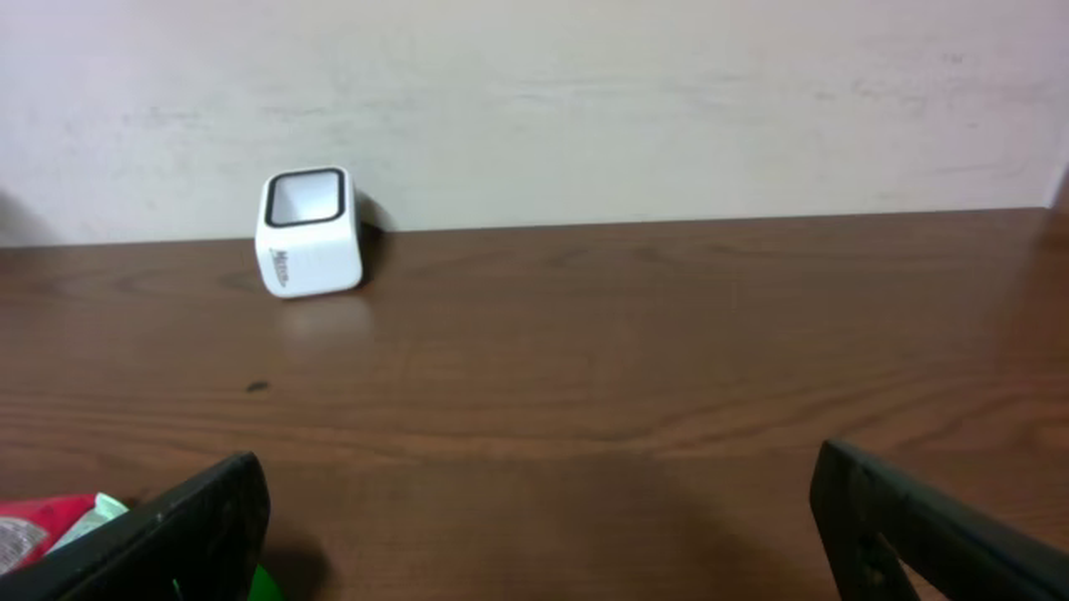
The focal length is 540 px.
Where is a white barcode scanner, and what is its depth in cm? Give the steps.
Pixel: (309, 222)
Edge pixels: (256, 238), (358, 226)
Size in the image = sqrt((358 - 256)^2 + (238 - 226)^2) = 103 px
Real size ≈ 8.8 cm
Depth = focal length * real size / size in the image = 540 * 8.8 / 103 = 46.1 cm
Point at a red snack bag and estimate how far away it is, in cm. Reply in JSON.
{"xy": [35, 520], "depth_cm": 26.1}
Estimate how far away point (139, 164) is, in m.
0.58
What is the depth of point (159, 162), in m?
0.58
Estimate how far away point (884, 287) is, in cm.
45.1
